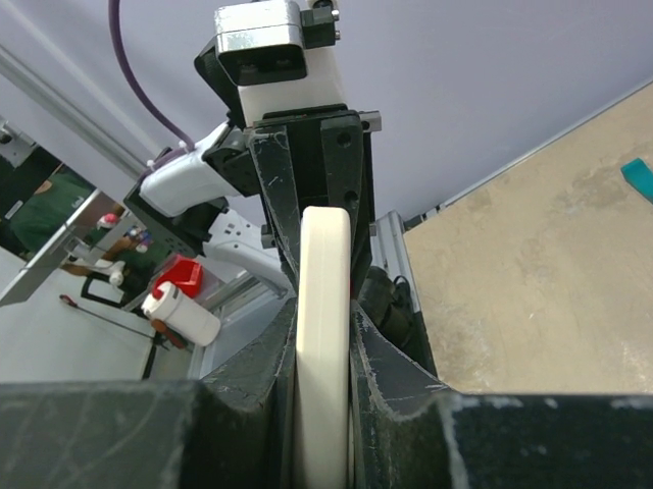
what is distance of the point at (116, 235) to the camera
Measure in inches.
45.9 inches

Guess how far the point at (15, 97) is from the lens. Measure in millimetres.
893 millimetres

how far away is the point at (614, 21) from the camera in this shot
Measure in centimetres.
65.7 centimetres

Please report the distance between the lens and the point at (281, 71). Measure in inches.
9.2 inches

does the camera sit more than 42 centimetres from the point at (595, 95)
Yes

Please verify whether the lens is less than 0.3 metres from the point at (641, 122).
No

